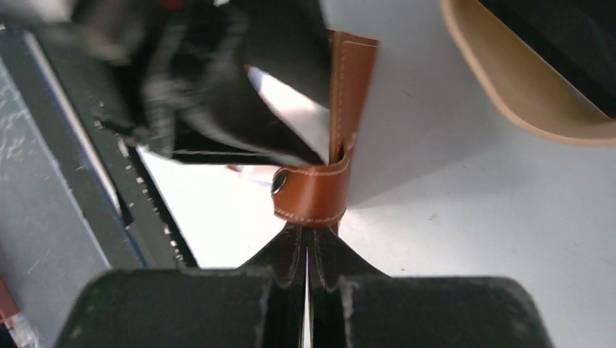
<question>What's the 3D distance the spot at (481, 140) to the spot at (588, 76), in inches? Just the number.</question>
<answer>1.9</answer>
<question>Estimate the distance between the camera and the spot at (145, 235). Report lengths in inches. Just the number.</question>
<answer>12.1</answer>
<question>How far away does the spot at (586, 295) sit from the point where this was shot, in inches? Just the number.</question>
<answer>6.1</answer>
